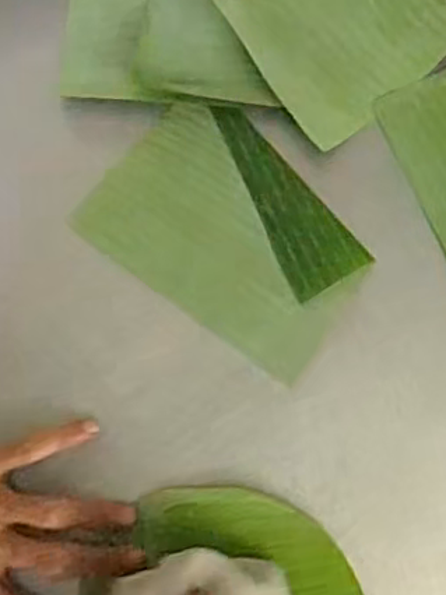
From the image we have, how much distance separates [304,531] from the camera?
0.497 metres

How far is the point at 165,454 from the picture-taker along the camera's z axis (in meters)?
0.514

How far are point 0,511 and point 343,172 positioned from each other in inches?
11.70

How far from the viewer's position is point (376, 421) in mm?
520

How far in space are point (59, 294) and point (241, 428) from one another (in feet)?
0.483

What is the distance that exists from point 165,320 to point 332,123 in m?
0.175

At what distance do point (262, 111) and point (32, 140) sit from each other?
0.160 meters

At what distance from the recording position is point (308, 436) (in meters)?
0.515

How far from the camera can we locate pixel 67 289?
0.538 meters

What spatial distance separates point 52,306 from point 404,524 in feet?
0.863

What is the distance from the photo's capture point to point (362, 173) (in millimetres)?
531

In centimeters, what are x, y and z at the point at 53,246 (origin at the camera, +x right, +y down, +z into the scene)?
(-11.2, -3.5, 54.0)

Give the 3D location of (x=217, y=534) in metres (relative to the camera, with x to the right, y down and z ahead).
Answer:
(-0.003, 0.142, 0.503)

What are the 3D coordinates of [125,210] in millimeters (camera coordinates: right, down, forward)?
(-66, -59, 539)

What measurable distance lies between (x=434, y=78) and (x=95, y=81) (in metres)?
0.237

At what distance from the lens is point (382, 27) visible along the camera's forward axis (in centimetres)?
53.9

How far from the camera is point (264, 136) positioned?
528mm

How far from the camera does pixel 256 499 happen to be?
50.2cm
